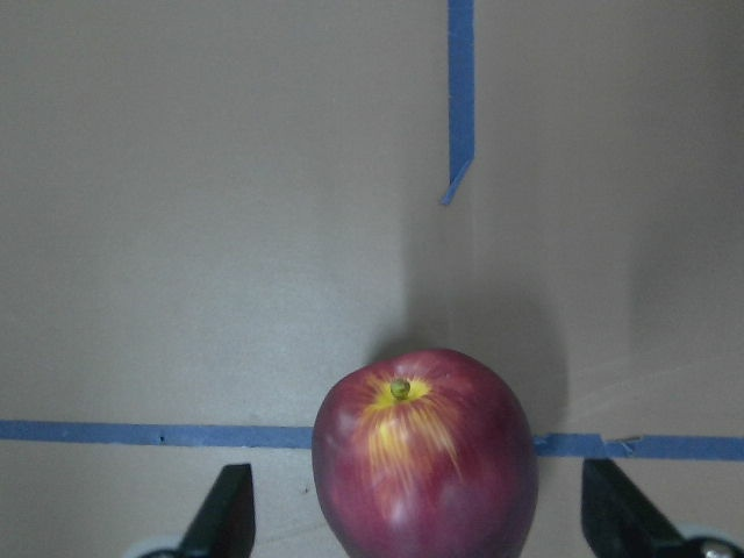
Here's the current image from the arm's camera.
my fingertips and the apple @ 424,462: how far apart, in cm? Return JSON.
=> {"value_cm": 0.5}
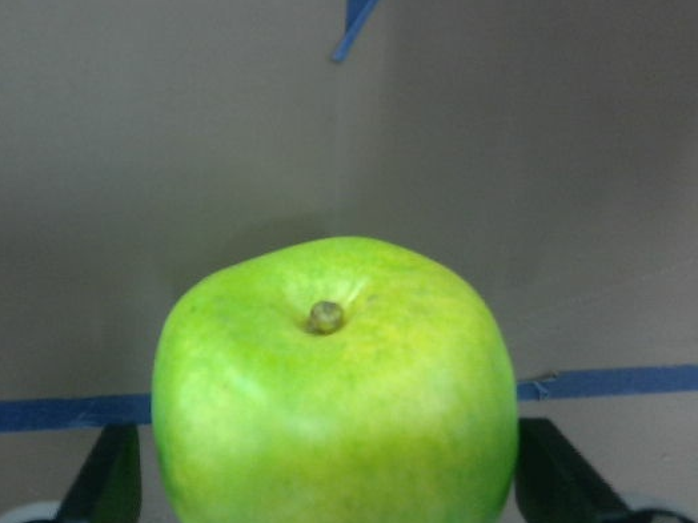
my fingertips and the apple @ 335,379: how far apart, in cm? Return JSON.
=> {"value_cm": 4.7}
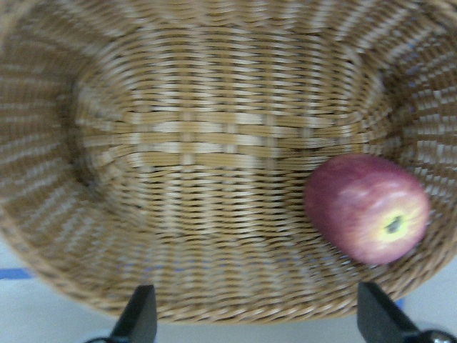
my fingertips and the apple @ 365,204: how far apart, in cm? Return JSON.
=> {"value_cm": 10.4}
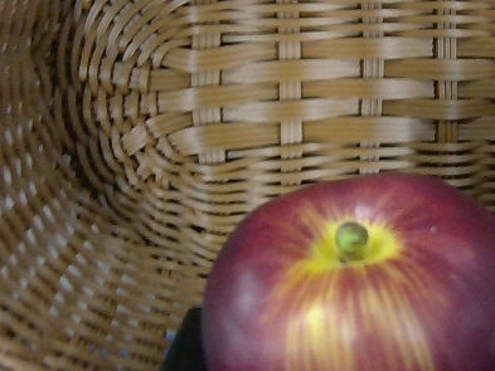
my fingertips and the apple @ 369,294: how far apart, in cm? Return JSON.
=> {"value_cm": 4.8}
